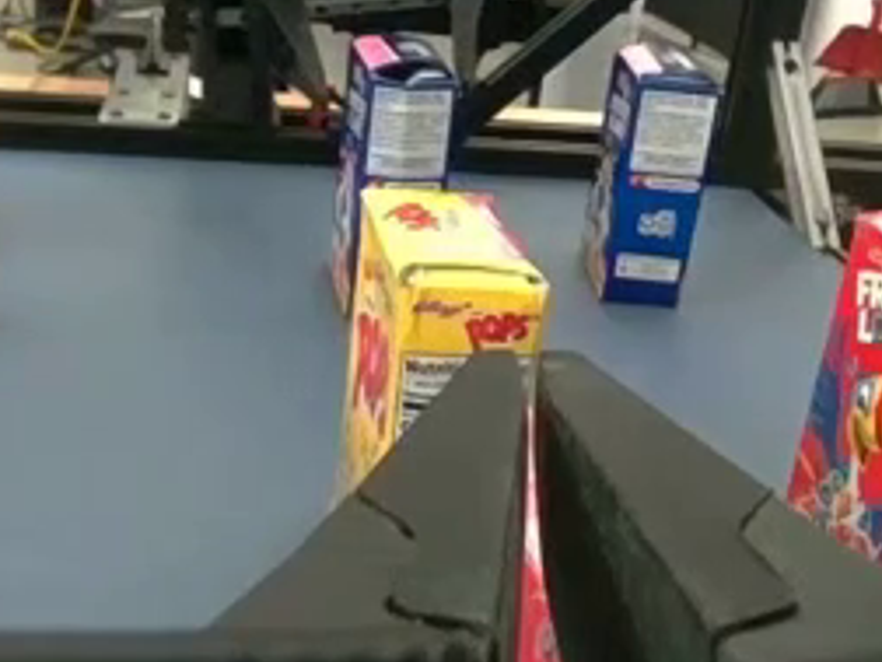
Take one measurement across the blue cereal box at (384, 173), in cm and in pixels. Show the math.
Actual span ~ 5.1 cm
Opposite edges: (341, 169), (446, 179)
Span in the image = sqrt((446 - 341)**2 + (179 - 169)**2) = 105 px
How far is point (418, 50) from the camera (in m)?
0.532
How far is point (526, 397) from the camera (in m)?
0.094
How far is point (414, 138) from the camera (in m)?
0.504
